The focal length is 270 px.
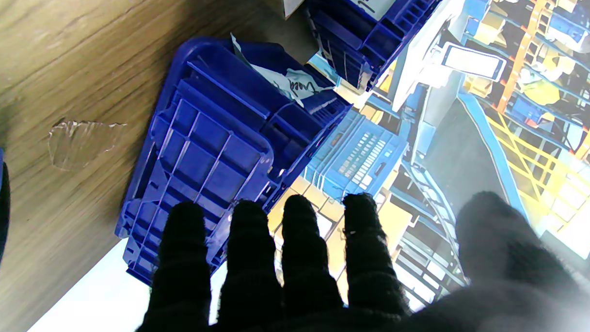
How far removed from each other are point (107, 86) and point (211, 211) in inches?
5.02

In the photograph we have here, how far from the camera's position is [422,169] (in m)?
0.53

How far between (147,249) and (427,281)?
0.44 metres

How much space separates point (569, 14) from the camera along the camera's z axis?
0.75 metres

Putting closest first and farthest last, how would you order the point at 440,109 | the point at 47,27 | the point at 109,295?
the point at 47,27 → the point at 109,295 → the point at 440,109

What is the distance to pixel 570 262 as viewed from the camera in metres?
0.49

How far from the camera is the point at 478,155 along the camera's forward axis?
0.55 metres

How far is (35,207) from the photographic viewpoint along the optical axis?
219 millimetres

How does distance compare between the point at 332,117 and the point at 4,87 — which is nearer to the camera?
the point at 4,87

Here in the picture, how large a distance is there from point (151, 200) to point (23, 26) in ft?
0.51

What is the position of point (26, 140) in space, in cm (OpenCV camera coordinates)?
(-17.7, -1.7, 17.3)

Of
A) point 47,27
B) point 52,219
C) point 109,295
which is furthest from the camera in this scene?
point 109,295

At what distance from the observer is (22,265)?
25.8 cm

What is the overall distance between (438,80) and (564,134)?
0.983 feet

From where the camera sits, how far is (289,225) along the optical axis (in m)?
0.13

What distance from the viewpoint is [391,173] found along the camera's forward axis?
0.53m

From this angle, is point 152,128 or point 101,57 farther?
point 152,128

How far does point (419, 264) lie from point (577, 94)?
613 millimetres

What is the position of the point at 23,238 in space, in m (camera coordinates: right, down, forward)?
(-0.242, 0.064, 0.233)

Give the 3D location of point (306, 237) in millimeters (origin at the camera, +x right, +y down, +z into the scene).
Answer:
(5, 32, 119)

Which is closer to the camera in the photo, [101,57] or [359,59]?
[101,57]

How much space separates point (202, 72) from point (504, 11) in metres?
0.93

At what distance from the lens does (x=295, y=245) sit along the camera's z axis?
0.12m
